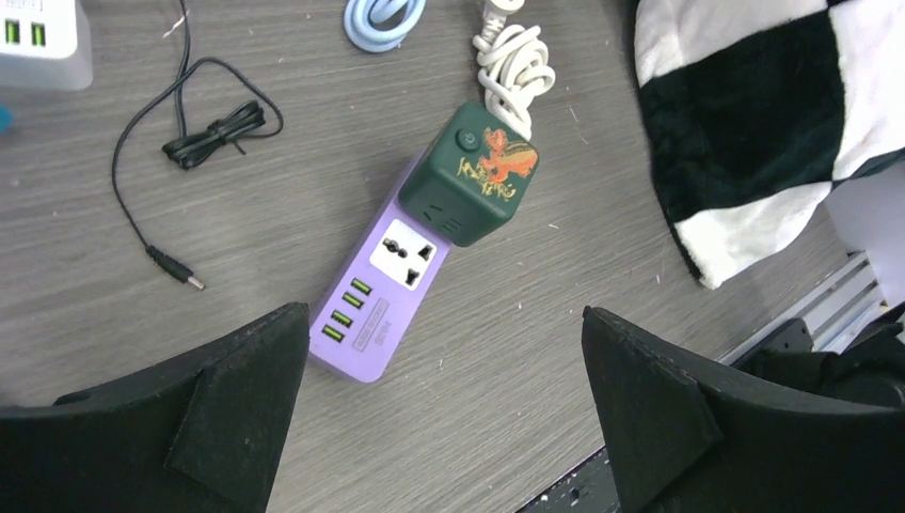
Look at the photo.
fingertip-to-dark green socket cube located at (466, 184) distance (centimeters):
11
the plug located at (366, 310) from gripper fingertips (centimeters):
13
